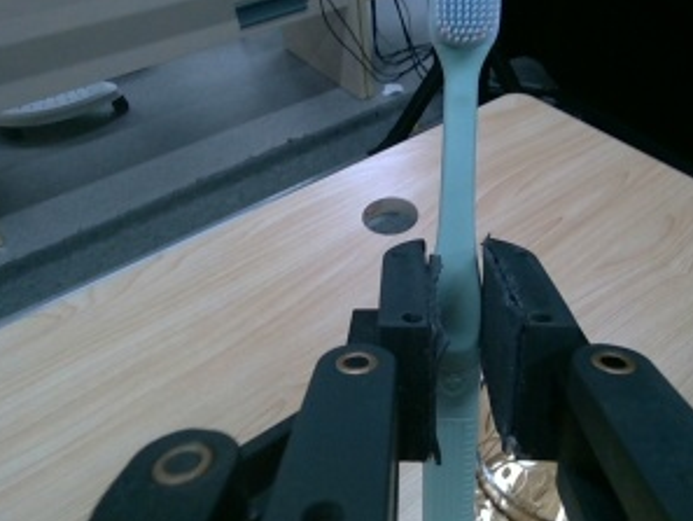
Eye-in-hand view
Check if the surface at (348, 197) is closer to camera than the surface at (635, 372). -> Nope.
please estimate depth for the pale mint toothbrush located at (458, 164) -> 0.3ft.
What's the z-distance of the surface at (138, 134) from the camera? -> 6.2ft.
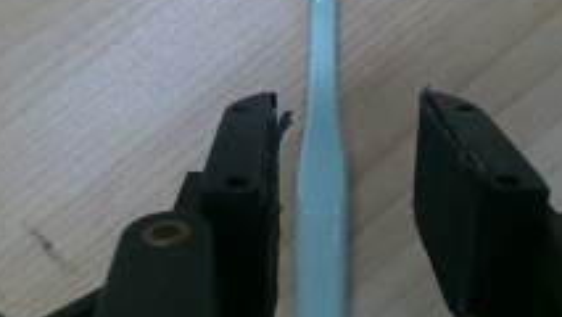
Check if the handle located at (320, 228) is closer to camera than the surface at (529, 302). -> Nope.
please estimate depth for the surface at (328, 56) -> 0.4ft.
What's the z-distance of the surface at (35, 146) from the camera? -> 0.5ft.
